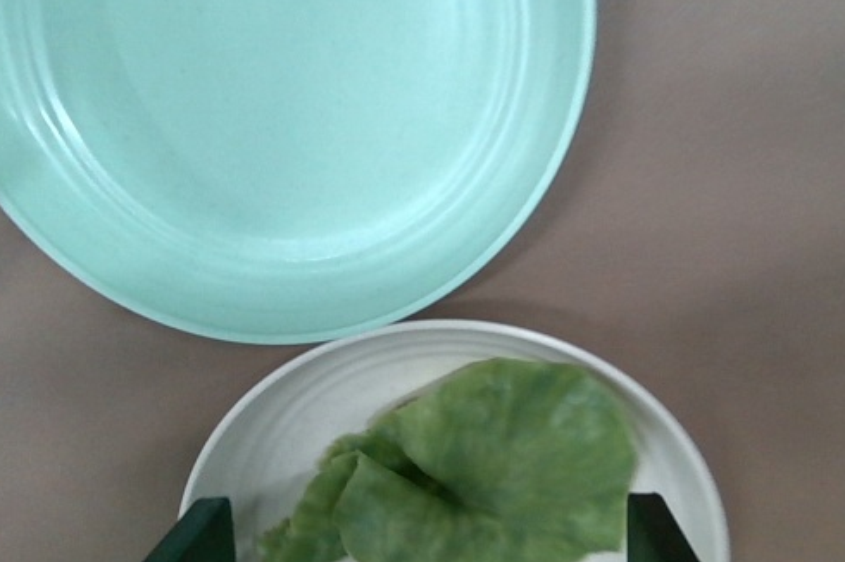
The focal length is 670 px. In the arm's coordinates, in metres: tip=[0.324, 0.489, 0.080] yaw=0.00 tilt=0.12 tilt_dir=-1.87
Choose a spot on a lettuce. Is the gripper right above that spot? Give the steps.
Lettuce: at (481, 490)
Where the gripper would land: (448, 403)
Gap right in the picture ≈ 0.010 m
Gap up in the picture ≈ -0.032 m
Picture right, in the arm's axes = (cos(yaw), sin(yaw)) = (cos(0.00), sin(0.00)) = (1.000, 0.000)
Picture up, in the arm's axes = (-sin(yaw), cos(yaw)) = (0.000, 1.000)
Move = gap right × picture right + gap up × picture up = 0.010 × (1.000, 0.000) + (-0.032) × (0.000, 1.000) = (0.010, -0.032) m
Goal = tip + move = (0.324, 0.489) + (0.010, -0.032) = (0.334, 0.457) m
Distance to move = √(0.010² + (-0.032)²) = 0.034 m
Lined up (within 0.02 m)? 0.034 ≥ 0.02, so no
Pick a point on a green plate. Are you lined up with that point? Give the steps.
Green plate: at (250, 71)
Where the gripper would land: (448, 403)
Gap right in the picture ≈ -0.060 m
Gap up in the picture ≈ 0.107 m
Picture right, in the arm's axes = (cos(yaw), sin(yaw)) = (cos(0.00), sin(0.00)) = (1.000, 0.000)
Picture up, in the arm's axes = (-sin(yaw), cos(yaw)) = (0.000, 1.000)
Move = gap right × picture right + gap up × picture up = -0.060 × (1.000, 0.000) + 0.107 × (0.000, 1.000) = (-0.060, 0.107) m
Goal = tip + move = (0.324, 0.489) + (-0.060, 0.107) = (0.264, 0.596) m
Distance to move = √((-0.060)² + 0.107²) = 0.123 m
Lined up (within 0.02 m)? 0.123 ≥ 0.02, so no
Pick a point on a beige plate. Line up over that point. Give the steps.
Beige plate: at (663, 449)
Where the gripper would land: (448, 403)
Gap right in the picture ≈ 0.071 m
Gap up in the picture ≈ -0.016 m
Picture right, in the arm's axes = (cos(yaw), sin(yaw)) = (cos(0.00), sin(0.00)) = (1.000, 0.000)
Picture up, in the arm's axes = (-sin(yaw), cos(yaw)) = (0.000, 1.000)
Move = gap right × picture right + gap up × picture up = 0.071 × (1.000, 0.000) + (-0.016) × (0.000, 1.000) = (0.071, -0.016) m
Goal = tip + move = (0.324, 0.489) + (0.071, -0.016) = (0.395, 0.473) m
Distance to move = √(0.071² + (-0.016)²) = 0.073 m
Lined up before the move (within 0.02 m)? 0.073 ≥ 0.02, so no
